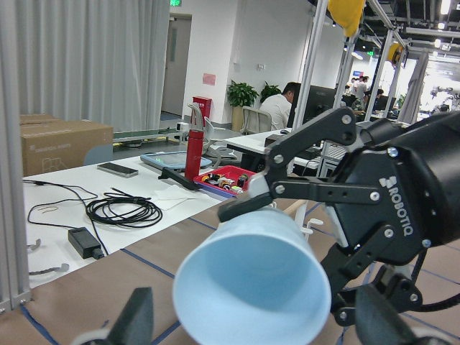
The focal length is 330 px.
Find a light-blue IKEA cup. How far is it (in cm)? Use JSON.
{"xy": [253, 287], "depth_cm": 24.3}
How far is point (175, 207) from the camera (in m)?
1.163
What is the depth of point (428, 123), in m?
0.217
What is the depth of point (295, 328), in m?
0.206
